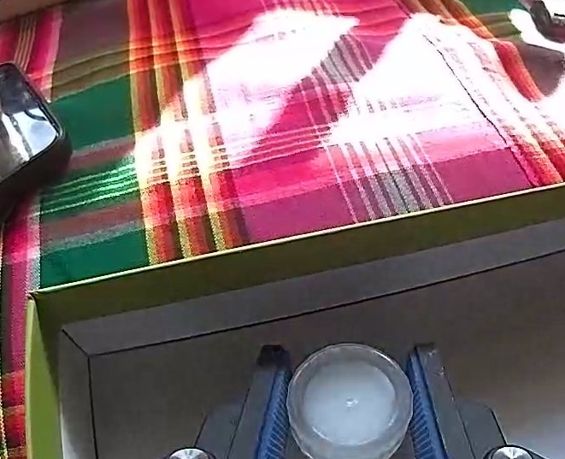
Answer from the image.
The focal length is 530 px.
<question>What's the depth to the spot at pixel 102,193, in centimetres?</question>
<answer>16.7</answer>
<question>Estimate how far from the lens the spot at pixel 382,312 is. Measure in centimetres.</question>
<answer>13.7</answer>
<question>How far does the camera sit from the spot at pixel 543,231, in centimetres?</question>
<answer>13.1</answer>
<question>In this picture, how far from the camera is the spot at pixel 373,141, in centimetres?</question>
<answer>17.6</answer>
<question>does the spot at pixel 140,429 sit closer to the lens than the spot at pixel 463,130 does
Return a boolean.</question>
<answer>True</answer>
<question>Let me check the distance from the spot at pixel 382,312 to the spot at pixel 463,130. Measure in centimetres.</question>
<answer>8.1</answer>
